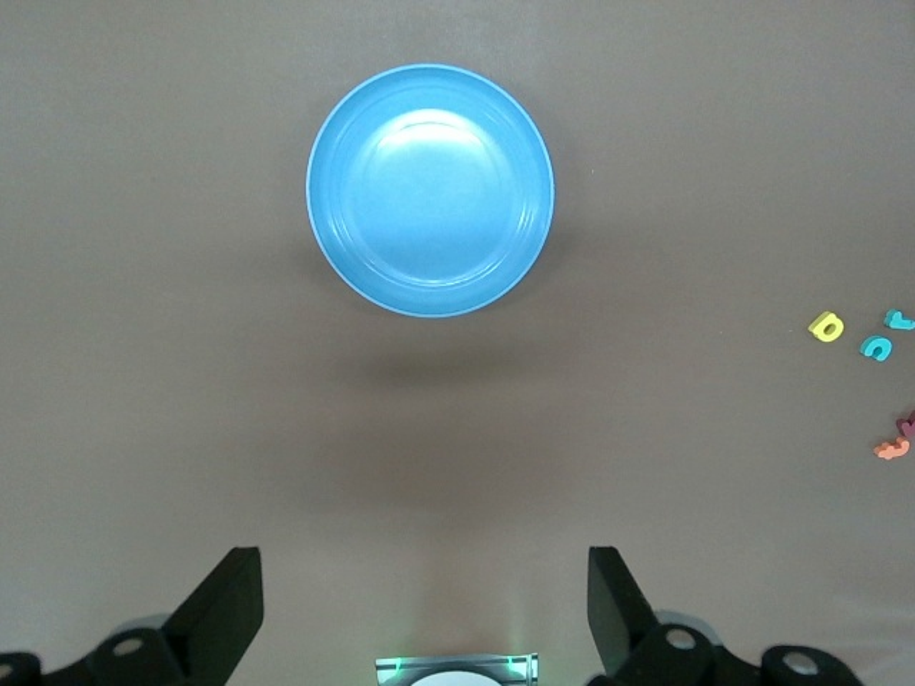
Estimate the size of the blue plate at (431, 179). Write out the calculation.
Physical size ~ 19.6 cm
Edge pixels: (430, 65), (430, 316)
Size in pixels = 316 - 65 = 251 px
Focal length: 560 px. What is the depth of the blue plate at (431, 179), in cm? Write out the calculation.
Depth = focal length * physical size / size in pixels = 560 * 19.6 / 251 = 43.7 cm
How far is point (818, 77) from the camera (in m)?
0.44
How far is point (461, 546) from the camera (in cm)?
59.5
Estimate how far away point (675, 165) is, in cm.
46.1
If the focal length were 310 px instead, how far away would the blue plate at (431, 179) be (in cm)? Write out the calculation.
Depth = focal length * physical size / size in pixels = 310 * 19.6 / 251 = 24.2 cm
